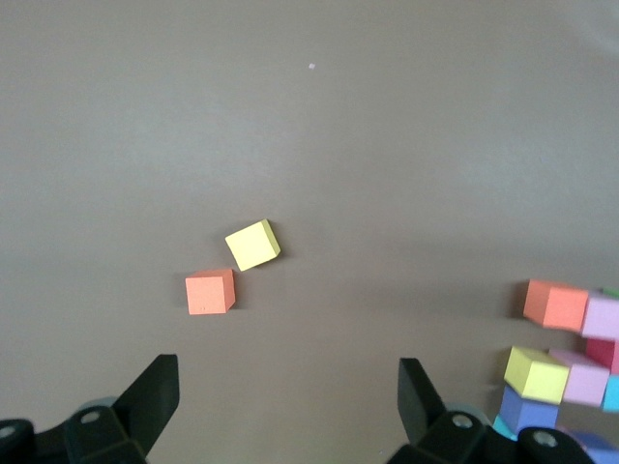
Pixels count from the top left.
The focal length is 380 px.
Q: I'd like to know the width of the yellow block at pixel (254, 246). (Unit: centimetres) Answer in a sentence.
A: A gripper closing on the yellow block at pixel (254, 246) needs an opening of about 6.9 centimetres.
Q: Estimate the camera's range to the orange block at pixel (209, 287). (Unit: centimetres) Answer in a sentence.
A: The z-distance from the camera to the orange block at pixel (209, 287) is 58.9 centimetres.
